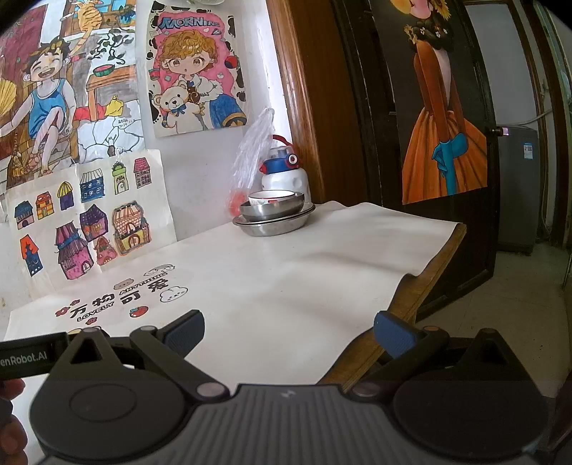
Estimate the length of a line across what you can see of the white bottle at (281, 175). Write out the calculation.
Real span ≈ 10.6 cm
Opposite edges: (262, 179), (306, 172)
Span in pixels = √((306 - 262)² + (179 - 172)²) = 45 px
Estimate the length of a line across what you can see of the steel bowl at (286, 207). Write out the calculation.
Real span ≈ 11.9 cm
Opposite edges: (241, 214), (303, 202)
Span in pixels = √((303 - 241)² + (214 - 202)²) = 63 px
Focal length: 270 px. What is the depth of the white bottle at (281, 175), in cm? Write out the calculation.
Depth = focal length × real span / span in pixels = 270 × 10.6 / 45 = 63.6 cm
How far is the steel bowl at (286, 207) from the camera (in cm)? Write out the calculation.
Depth = focal length × real span / span in pixels = 270 × 11.9 / 63 = 51.0 cm
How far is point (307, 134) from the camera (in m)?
0.63
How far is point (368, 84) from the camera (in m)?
0.70
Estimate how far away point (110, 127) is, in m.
0.42
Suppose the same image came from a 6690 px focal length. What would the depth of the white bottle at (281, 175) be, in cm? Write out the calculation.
Depth = focal length × real span / span in pixels = 6690 × 10.6 / 45 = 1575.9 cm
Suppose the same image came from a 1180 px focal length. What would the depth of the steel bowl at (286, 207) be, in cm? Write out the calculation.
Depth = focal length × real span / span in pixels = 1180 × 11.9 / 63 = 222.9 cm
